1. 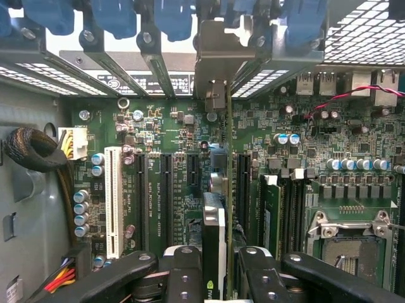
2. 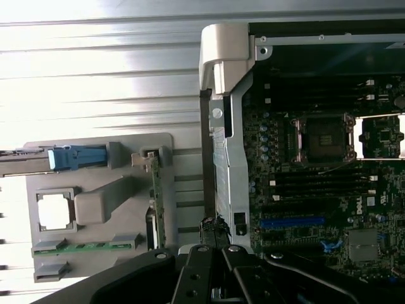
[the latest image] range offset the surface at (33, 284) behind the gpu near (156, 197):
3.3 inches
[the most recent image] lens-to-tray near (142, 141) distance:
14.6 inches
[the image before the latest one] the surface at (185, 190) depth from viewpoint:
8.0 inches
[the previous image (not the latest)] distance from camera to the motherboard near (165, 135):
7.8 inches
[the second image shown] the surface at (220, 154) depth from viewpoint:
10.4 inches
